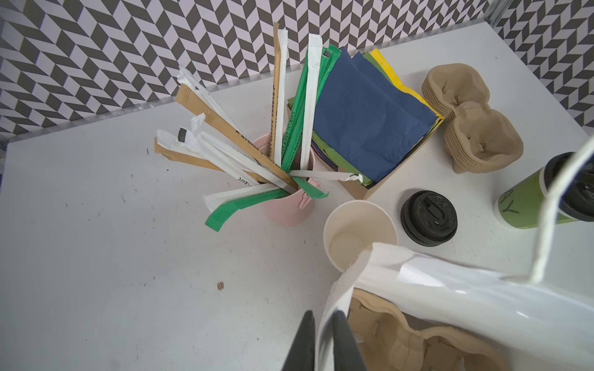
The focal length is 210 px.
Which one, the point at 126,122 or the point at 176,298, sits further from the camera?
the point at 126,122

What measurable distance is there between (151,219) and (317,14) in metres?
0.49

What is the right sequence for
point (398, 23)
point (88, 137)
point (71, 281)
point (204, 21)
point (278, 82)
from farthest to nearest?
point (398, 23) → point (88, 137) → point (204, 21) → point (71, 281) → point (278, 82)

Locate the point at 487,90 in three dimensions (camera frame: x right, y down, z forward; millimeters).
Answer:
(327, -197, 397)

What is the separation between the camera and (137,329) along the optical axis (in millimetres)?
299

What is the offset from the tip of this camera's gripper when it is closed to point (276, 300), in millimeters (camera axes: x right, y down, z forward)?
(-59, 94, 221)

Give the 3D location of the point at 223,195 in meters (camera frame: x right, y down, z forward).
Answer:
(-0.087, -0.003, 0.197)

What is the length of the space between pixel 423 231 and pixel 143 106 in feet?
1.96

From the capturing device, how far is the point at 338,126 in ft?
1.19

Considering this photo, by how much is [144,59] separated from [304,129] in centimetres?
36.4

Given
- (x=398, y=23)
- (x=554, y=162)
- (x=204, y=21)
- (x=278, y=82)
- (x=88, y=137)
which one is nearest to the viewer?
(x=278, y=82)

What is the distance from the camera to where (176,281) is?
1.056 ft

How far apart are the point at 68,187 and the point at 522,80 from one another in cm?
98.2

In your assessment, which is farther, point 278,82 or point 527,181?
point 527,181

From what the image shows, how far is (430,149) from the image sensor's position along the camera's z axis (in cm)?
42.1

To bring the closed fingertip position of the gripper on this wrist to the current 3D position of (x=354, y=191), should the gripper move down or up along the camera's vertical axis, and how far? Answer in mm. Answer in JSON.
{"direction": "up", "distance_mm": 63}

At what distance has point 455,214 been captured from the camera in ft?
1.14

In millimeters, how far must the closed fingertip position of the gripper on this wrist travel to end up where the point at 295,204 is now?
208

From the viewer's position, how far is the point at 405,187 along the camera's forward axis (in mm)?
390

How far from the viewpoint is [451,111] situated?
380 millimetres

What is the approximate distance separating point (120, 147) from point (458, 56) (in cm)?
78.6

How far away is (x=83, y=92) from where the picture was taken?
0.39m

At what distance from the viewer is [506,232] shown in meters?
0.37

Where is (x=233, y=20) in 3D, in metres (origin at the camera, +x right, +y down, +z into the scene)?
(-0.151, -0.310, 0.384)

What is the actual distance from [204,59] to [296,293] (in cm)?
45.5

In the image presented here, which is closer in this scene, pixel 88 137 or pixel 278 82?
pixel 278 82

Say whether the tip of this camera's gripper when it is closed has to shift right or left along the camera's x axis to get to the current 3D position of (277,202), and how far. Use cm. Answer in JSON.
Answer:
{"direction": "left", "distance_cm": 4.9}
